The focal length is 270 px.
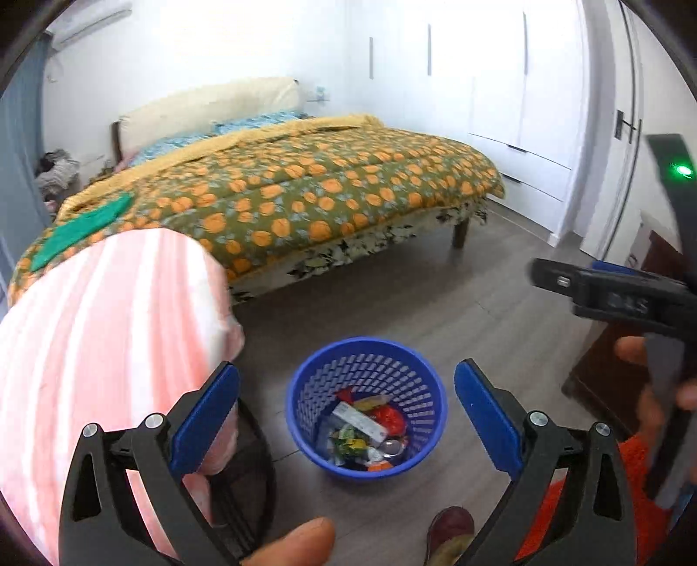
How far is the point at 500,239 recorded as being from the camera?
1280 millimetres

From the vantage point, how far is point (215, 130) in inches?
65.58

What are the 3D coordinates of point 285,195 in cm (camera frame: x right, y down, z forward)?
(-14.3, -22.0, 56.9)

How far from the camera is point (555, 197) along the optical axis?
114.2 cm

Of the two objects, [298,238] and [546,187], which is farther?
[546,187]

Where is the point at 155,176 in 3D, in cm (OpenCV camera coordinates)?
(-72.1, -43.1, 73.7)

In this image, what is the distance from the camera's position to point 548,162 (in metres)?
1.085

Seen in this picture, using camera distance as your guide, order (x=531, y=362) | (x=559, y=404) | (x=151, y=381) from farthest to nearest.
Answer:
1. (x=531, y=362)
2. (x=559, y=404)
3. (x=151, y=381)

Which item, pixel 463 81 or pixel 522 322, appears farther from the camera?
pixel 463 81

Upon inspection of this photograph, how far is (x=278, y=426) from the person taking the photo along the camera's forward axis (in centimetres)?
57.3

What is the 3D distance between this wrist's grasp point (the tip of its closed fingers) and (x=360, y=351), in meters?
0.360

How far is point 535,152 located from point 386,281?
4.112 feet

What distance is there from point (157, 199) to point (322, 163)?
1.418 ft

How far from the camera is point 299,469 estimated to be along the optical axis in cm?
49.5

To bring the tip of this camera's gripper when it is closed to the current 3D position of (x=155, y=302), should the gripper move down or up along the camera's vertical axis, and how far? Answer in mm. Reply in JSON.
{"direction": "up", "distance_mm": 23}

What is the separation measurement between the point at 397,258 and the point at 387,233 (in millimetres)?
301

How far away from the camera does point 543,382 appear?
0.623 m

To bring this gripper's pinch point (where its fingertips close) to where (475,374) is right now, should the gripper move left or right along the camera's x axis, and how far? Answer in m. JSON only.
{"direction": "right", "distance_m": 0.050}

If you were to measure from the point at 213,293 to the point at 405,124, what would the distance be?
224.1cm

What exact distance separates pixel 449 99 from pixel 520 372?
5.921ft

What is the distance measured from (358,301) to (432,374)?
525 millimetres

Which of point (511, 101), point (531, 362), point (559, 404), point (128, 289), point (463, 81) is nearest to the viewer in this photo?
point (128, 289)

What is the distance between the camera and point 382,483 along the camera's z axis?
470mm

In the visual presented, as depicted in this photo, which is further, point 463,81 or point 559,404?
point 463,81

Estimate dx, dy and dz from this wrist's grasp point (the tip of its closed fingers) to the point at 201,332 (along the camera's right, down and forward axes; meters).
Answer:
(-0.127, 0.000, 0.076)

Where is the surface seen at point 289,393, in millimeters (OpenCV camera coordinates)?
(-91, 157, 385)

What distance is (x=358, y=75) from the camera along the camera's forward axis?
6.661 feet
